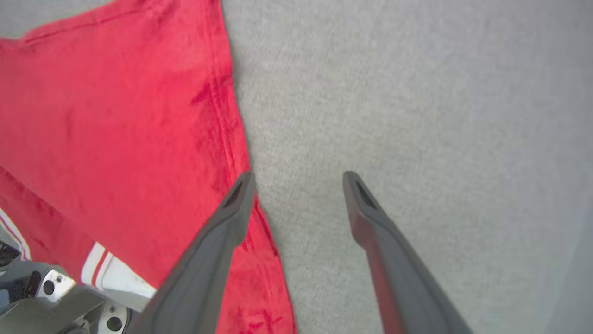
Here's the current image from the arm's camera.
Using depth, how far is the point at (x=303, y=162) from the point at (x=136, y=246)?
Close to 15.1 cm.
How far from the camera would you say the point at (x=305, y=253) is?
The depth is 18.4 cm.
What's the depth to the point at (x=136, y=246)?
I'd say 17.8 cm.
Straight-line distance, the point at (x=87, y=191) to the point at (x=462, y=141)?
Approximately 31.4 cm.
